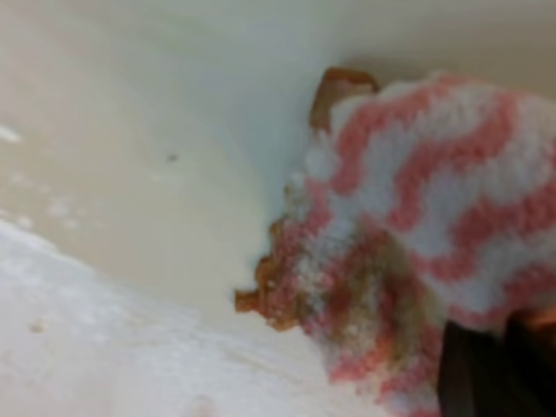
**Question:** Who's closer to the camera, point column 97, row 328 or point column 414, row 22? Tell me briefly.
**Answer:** Closer: point column 414, row 22

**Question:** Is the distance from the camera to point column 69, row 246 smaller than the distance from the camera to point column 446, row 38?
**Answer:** No

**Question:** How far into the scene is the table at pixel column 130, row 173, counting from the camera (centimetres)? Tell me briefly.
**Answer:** Depth: 13.0 cm.

